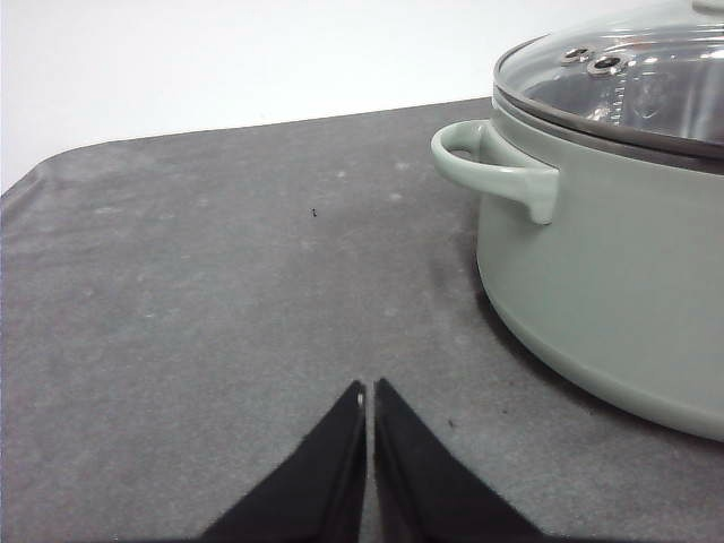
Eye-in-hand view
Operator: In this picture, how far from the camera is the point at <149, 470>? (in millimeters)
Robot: ~254 millimeters
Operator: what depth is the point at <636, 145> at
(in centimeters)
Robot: ~18.2 centimeters
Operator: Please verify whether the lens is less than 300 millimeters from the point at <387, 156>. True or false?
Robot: False
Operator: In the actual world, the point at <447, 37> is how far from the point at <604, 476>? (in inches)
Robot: ~23.5 inches
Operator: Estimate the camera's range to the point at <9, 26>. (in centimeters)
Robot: ~62.6 centimeters
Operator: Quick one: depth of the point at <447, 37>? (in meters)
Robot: ~0.675 meters
